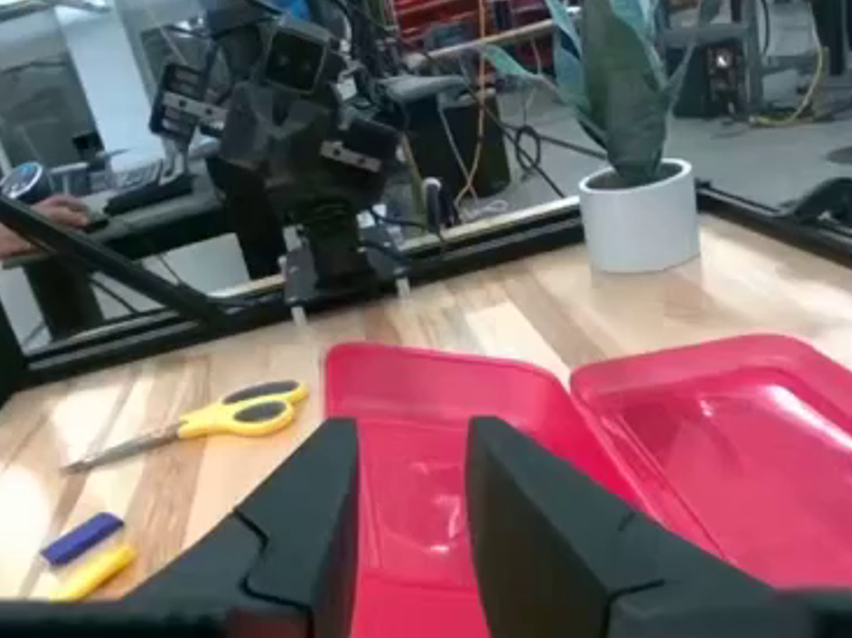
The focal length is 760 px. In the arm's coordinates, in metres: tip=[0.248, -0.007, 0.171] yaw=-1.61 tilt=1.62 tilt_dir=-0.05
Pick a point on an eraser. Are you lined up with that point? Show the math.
Eraser: at (103, 525)
Spot straight below the gripper: below the picture
Error right in the picture ≈ -0.203 m
Error up in the picture ≈ 0.302 m
Picture right, in the arm's axes = (cos(yaw), sin(yaw)) = (cos(-1.61), sin(-1.61)) = (-0.039, -0.999)
Picture up, in the arm's axes = (-sin(yaw), cos(yaw)) = (0.999, -0.039)
Move = error right · picture right + error up · picture up = -0.203 · (-0.039, -0.999) + 0.302 · (0.999, -0.039) = (0.310, 0.191) m
New position = tip + move = (0.248, -0.007) + (0.310, 0.191) = (0.558, 0.184) m
Length of the move = √(0.310² + 0.191²) = 0.364 m
Lined up (within 0.02 m)? 0.364 ≥ 0.02, so no
